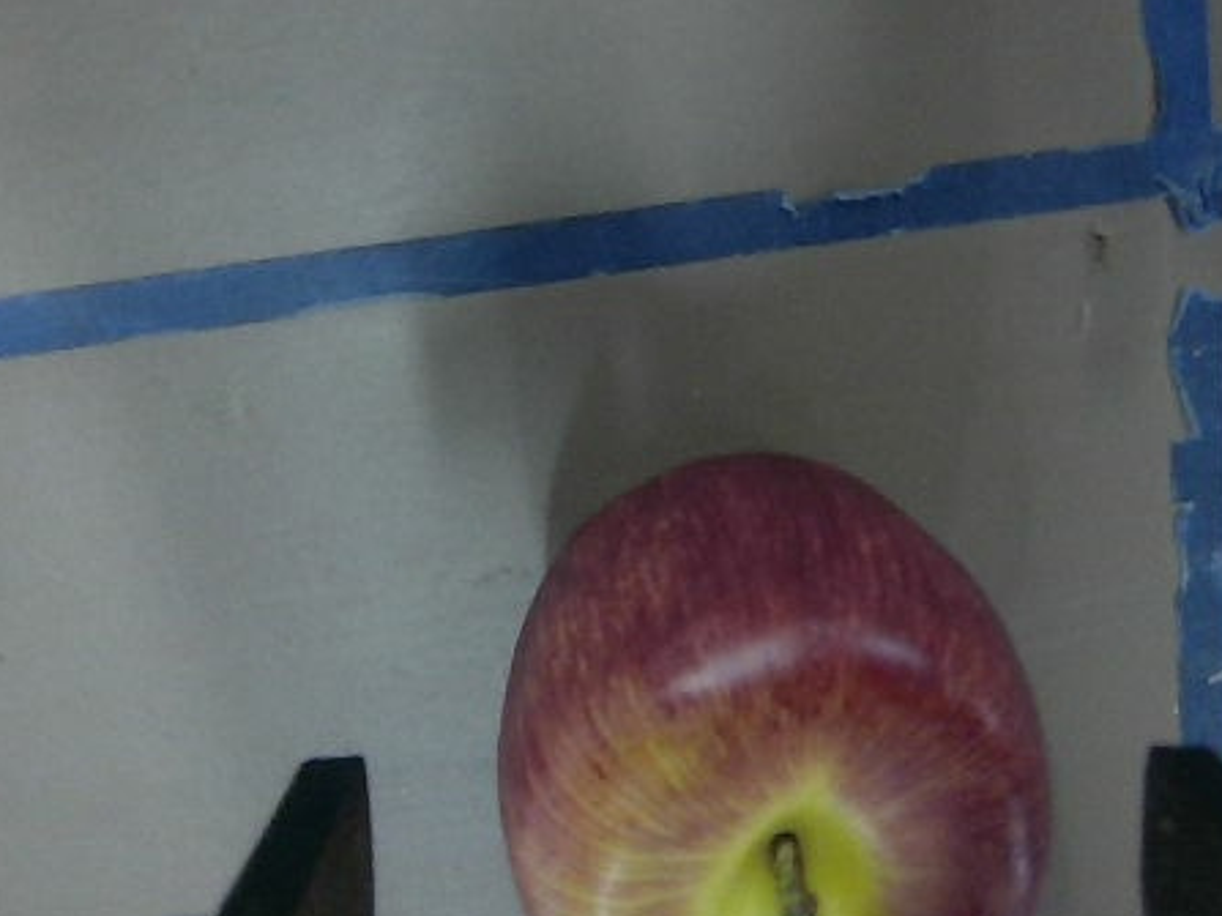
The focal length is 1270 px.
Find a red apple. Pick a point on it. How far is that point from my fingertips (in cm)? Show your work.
Where the fingertips would meet: at (748, 779), depth: about 16.0 cm
Red apple: at (772, 745), depth: about 15.1 cm
Forward = object depth - fingertip depth = 15.1 - 16.0 = -0.9 cm
Right of the fingertips: about 0.2 cm
Down from the fingertips: about -0.7 cm
Distance = sqrt(forward^2 + right^2 + down^2) = sqrt((-0.9)^2 + 0.2^2 + (-0.7)^2) = 1.2 cm
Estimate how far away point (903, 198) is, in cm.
20.0
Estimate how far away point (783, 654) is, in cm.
15.2
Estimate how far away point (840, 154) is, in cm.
19.8
